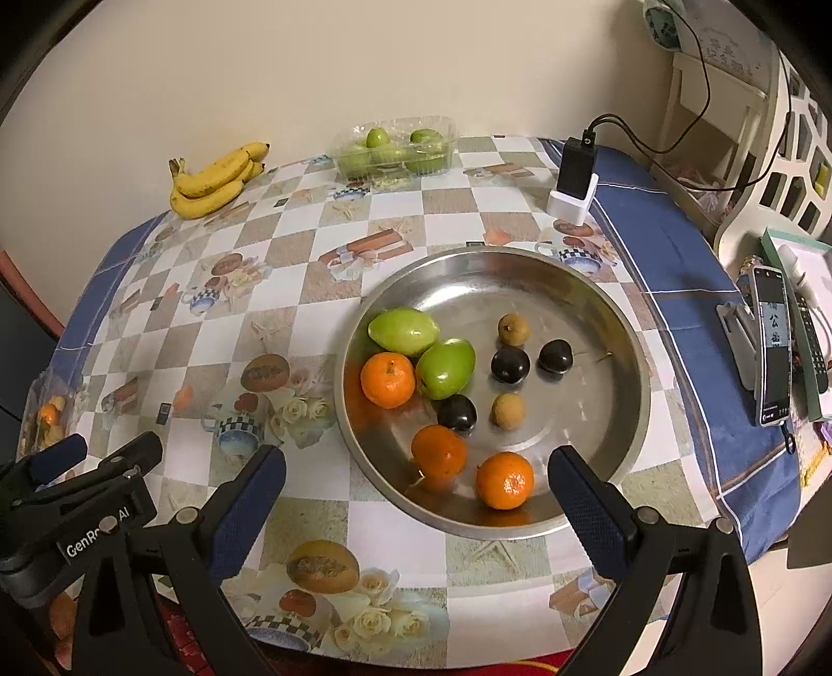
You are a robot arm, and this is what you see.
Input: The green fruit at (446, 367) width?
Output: about 0.05 meters
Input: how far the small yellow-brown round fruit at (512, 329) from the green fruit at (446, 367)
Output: about 0.07 meters
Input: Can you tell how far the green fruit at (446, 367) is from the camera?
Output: about 0.21 meters
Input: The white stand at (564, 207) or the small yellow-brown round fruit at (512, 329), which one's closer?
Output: the small yellow-brown round fruit
